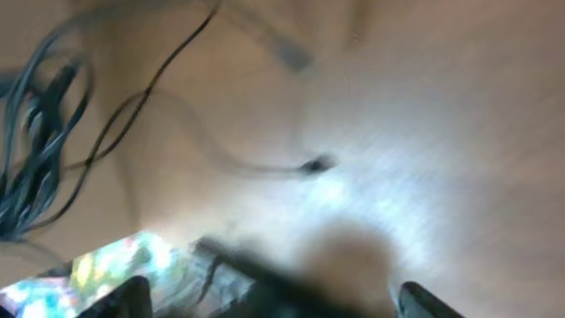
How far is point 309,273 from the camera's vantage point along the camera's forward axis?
1.341 feet

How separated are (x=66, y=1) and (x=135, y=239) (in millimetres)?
515

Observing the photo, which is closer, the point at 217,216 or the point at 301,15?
the point at 301,15

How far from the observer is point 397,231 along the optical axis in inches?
11.71

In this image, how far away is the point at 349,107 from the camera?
296 millimetres

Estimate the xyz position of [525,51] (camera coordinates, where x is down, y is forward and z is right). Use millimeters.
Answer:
(-52, 195, 118)

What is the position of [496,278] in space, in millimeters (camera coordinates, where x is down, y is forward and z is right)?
(73, 247, 130)

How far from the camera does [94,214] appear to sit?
0.842 metres

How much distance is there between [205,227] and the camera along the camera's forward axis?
593 mm

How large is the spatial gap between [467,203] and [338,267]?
0.154 metres

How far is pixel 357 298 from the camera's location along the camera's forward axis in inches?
14.21

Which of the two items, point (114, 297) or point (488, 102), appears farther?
point (488, 102)

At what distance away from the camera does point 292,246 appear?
1.372 ft

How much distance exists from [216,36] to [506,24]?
28.0 centimetres

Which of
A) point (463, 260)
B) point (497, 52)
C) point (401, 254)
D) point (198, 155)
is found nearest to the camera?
point (497, 52)

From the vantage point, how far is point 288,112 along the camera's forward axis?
35.4 cm

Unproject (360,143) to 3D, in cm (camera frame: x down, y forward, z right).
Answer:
(-1.2, 29.9, 5.8)

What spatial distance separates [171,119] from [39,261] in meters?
0.464

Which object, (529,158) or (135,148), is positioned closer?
(529,158)

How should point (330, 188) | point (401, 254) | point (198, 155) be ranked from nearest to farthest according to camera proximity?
point (401, 254)
point (330, 188)
point (198, 155)

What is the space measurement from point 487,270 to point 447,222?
3.6cm

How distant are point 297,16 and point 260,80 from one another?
3.15 inches

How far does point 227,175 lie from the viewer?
1.589ft
